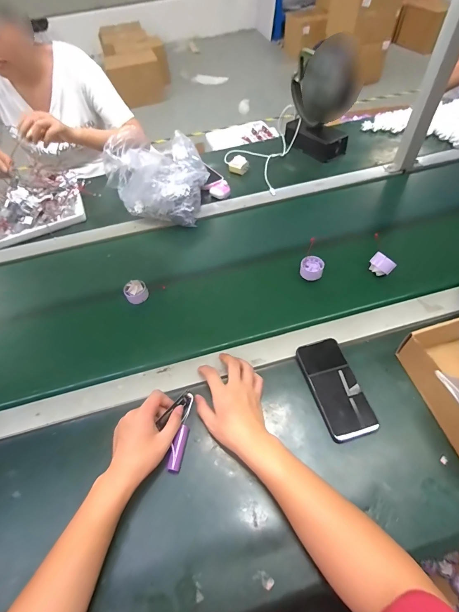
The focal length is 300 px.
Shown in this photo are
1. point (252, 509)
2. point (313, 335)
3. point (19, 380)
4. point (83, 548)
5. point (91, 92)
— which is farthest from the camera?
point (91, 92)

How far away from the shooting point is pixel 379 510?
0.414 metres

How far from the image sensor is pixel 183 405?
1.633 ft

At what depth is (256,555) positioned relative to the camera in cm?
39.6

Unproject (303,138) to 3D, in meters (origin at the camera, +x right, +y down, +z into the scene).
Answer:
(0.231, -0.522, 0.948)

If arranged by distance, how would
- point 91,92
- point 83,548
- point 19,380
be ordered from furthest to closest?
point 91,92, point 19,380, point 83,548

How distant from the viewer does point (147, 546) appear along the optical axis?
40.8cm

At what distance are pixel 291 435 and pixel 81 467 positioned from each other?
33.1 centimetres

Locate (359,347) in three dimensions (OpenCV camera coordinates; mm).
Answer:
(237, 75, 554)

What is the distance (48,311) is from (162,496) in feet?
1.456

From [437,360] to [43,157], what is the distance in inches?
45.26

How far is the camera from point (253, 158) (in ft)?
2.941

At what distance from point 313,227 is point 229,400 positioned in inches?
21.39

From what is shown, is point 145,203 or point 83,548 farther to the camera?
point 145,203

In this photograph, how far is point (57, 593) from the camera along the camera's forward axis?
0.346m

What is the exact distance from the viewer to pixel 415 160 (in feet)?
2.790

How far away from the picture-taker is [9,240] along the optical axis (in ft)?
2.550

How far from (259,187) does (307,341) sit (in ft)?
1.712

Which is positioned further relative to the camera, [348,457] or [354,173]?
[354,173]

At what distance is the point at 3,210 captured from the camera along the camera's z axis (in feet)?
2.597

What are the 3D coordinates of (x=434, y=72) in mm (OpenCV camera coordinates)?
(457, -520, 676)

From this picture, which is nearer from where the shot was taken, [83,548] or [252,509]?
[83,548]

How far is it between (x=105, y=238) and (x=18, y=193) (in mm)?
260
